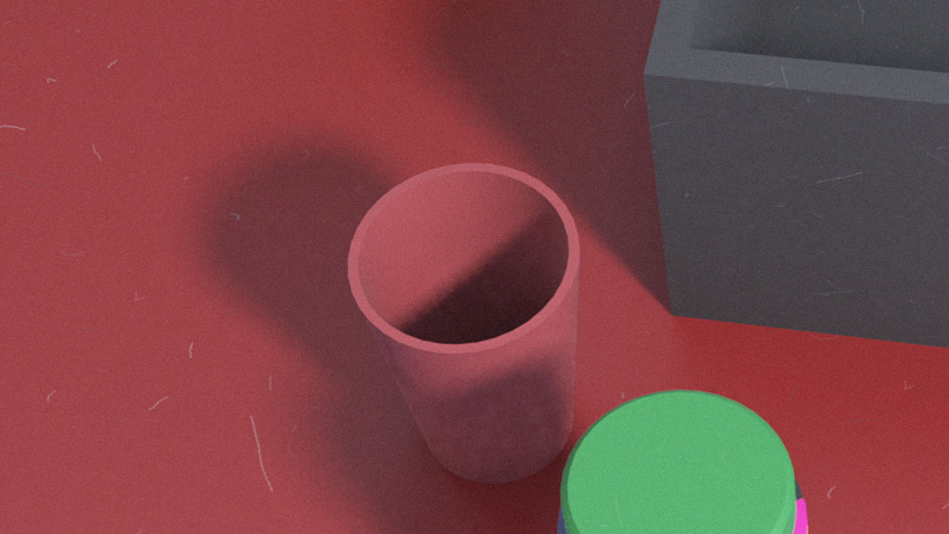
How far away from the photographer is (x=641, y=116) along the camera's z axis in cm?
94.4

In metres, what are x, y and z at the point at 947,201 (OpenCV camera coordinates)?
(0.135, -0.019, 0.816)

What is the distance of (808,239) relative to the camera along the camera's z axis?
84.7cm

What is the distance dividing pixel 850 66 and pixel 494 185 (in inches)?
4.37

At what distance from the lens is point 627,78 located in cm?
95.4

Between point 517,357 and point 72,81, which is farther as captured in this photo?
point 72,81

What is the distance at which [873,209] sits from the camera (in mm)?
827

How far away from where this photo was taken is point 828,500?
0.851 metres

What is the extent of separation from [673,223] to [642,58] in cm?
11.7

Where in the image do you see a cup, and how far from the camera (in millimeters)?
[471,288], 867 millimeters

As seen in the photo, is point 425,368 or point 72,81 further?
point 72,81

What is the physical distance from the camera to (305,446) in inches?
34.84

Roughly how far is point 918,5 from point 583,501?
1.001 feet

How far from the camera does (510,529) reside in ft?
2.817

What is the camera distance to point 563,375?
83.5 cm

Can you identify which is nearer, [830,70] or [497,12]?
[830,70]

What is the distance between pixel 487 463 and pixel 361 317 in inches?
3.14

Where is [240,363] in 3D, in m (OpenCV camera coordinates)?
(-0.074, 0.030, 0.906)
